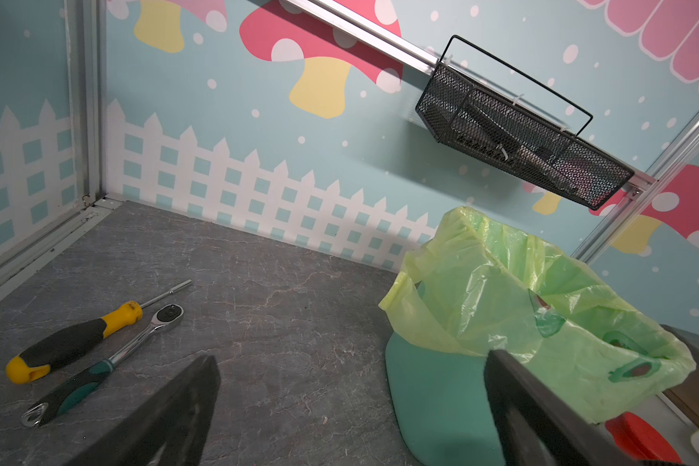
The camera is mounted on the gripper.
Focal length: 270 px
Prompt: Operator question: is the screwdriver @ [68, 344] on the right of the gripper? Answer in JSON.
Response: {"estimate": false}

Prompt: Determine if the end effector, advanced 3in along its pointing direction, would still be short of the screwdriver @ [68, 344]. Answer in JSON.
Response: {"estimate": true}

